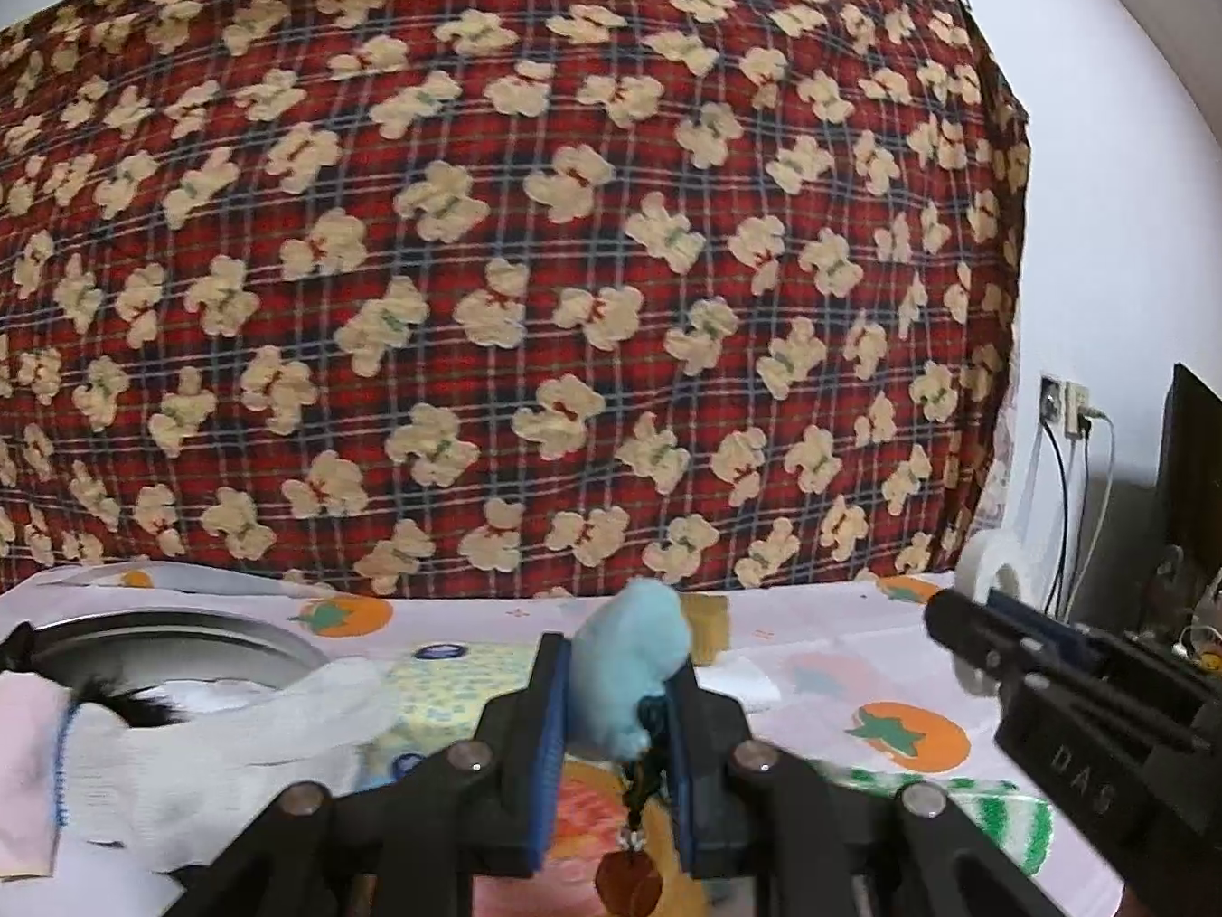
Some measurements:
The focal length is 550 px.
- What's the minimum gripper opening that fits around the pale blue plush charm at pixel (631,646)? [centimetres]
= 2
- How far off is the pale blue plush charm at pixel (631,646) from whoever took this picture? [centimetres]
= 10
